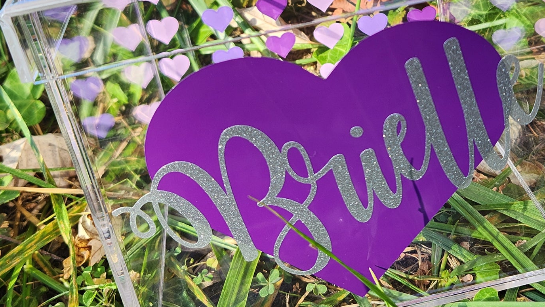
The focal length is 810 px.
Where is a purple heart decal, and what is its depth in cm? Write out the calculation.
Pixel: (332, 145)
Edge pixels: (147, 194), (501, 106)
Size in pixels = √((501 - 147)² + (194 - 106)²) = 365 px
Real size ≈ 8.9 cm
Distance = focal length · real size / size in pixels = 810 · 8.9 / 365 = 19.8 cm
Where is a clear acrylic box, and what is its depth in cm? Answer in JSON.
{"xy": [316, 70], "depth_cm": 19.7}
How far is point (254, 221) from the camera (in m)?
0.204
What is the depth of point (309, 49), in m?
0.202
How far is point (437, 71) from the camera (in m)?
0.193
